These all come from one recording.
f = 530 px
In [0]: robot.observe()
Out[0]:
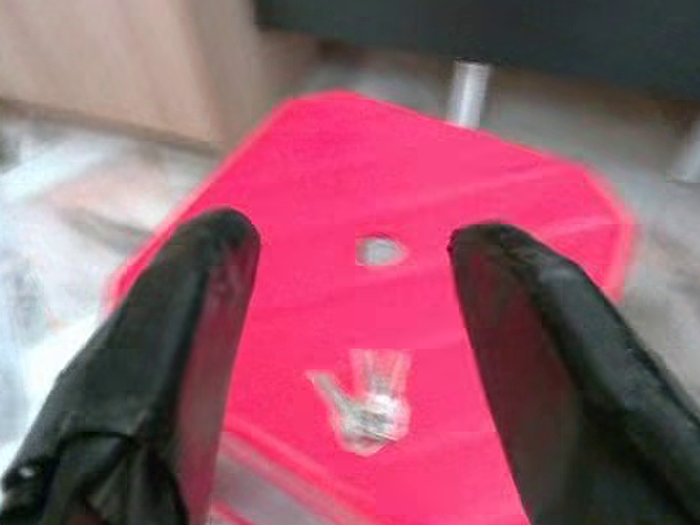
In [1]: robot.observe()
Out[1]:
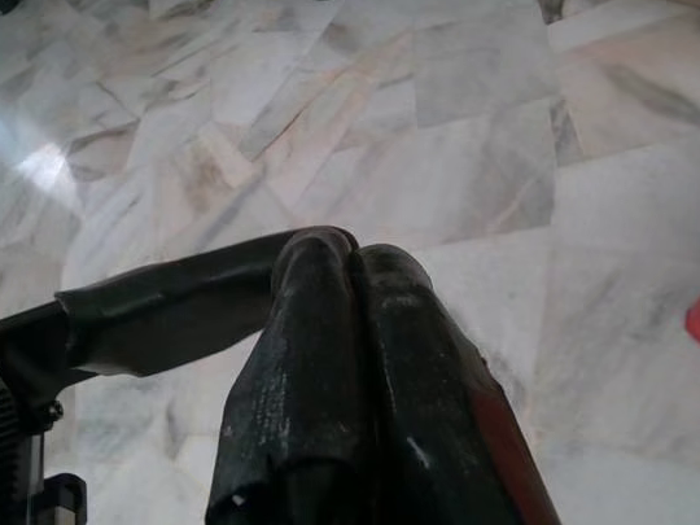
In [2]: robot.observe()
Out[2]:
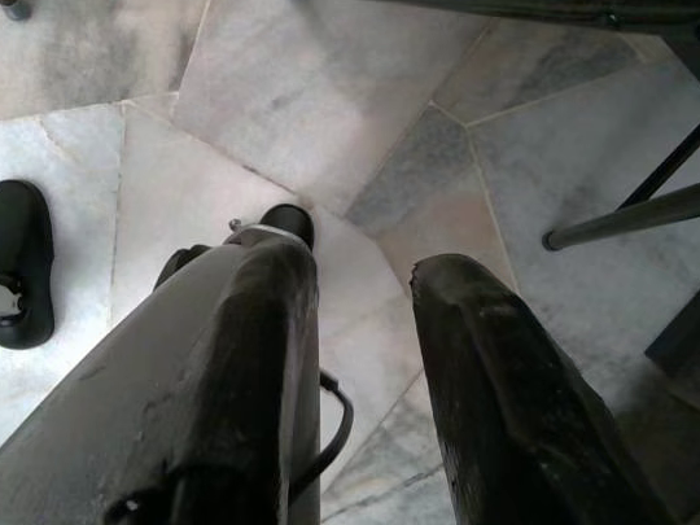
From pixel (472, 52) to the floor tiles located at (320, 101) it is 19.3 cm.
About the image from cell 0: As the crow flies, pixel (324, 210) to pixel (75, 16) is 69.1 cm.
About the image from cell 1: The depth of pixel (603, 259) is 91.2 cm.
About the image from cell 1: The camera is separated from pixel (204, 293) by 10.5 cm.
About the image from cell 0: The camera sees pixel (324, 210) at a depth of 34.3 cm.
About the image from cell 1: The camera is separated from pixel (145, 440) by 108.1 cm.
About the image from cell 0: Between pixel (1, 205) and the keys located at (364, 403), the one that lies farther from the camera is pixel (1, 205).
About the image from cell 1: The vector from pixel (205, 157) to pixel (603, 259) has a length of 107.6 cm.
